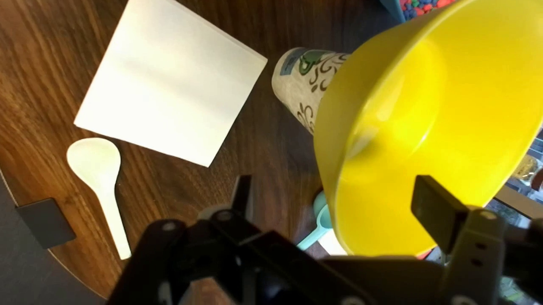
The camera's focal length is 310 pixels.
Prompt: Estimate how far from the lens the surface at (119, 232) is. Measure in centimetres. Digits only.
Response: 30.6

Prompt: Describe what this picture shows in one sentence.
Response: A robot gripper is over a dark wooden table holding a large yellow container, a patterned cup, a white square that looks like paper or a napkin, and a white spoon.

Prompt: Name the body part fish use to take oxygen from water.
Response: Their gills

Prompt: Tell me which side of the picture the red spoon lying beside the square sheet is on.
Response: The spoon beside the square sheet is white, not red, and it's on the left side.

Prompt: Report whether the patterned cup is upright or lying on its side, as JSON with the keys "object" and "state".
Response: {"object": "patterned cup", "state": "lying on its side"}

